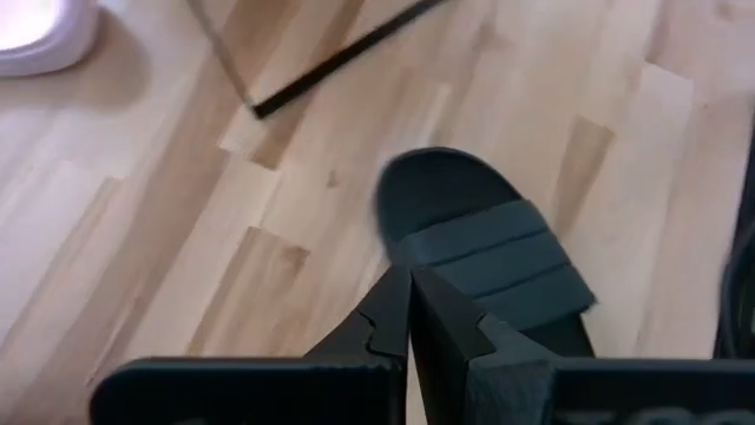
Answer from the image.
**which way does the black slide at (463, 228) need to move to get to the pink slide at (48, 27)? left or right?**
left

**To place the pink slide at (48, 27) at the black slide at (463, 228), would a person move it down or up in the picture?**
down

